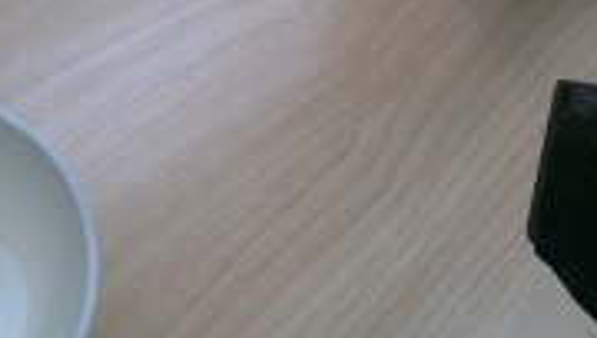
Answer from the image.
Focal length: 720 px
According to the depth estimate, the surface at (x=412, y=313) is 10.3 inches from the camera.
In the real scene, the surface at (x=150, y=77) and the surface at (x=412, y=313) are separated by 4.7 inches, point to point.
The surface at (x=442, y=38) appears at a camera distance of 12.0 inches.
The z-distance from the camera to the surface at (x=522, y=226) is 11.4 inches.
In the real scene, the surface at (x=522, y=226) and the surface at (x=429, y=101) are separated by 2.2 inches, point to point.
